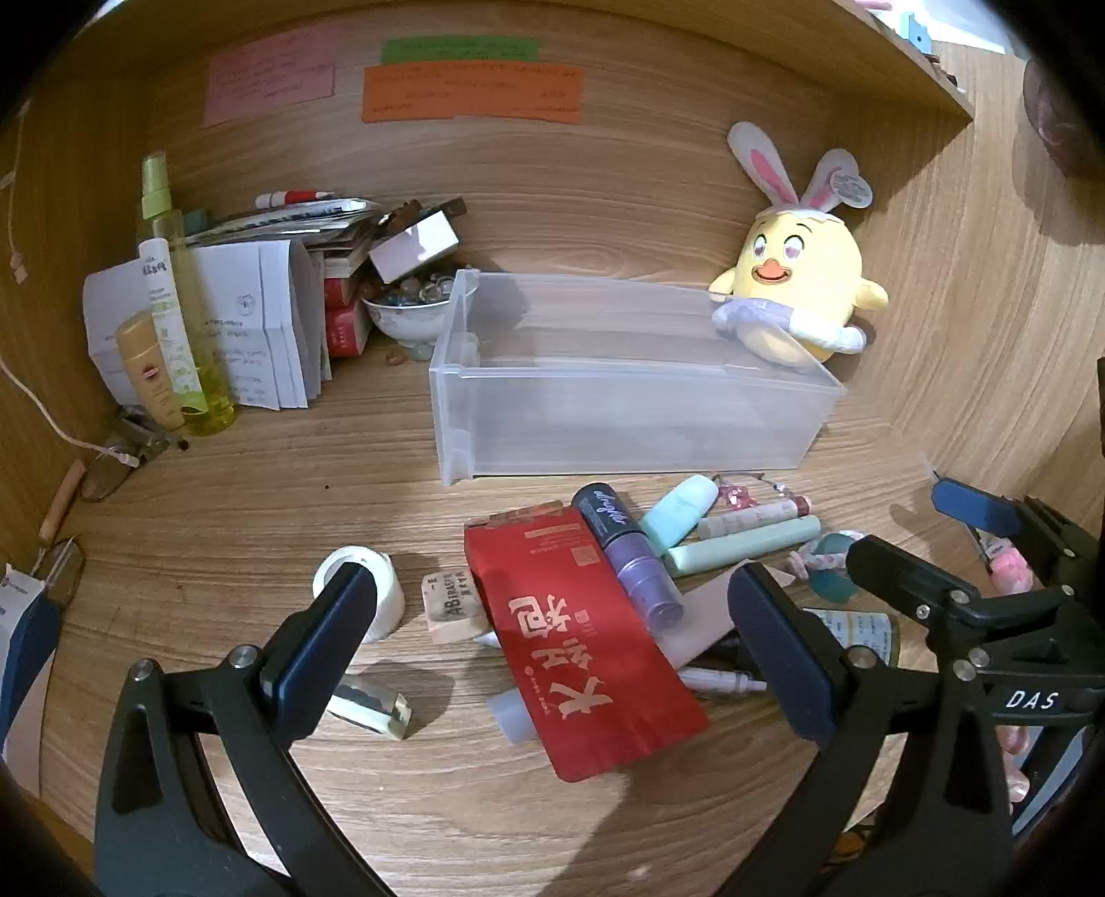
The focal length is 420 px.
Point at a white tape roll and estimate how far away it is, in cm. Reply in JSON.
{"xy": [389, 593], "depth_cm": 15.9}
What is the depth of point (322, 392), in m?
0.303
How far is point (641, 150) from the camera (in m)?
0.352
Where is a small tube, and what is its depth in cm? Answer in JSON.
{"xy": [761, 515], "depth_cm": 22.3}
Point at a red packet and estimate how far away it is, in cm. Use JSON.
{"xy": [604, 695], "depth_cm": 12.3}
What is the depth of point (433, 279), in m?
0.346
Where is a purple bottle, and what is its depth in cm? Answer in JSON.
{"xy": [654, 596], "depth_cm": 15.5}
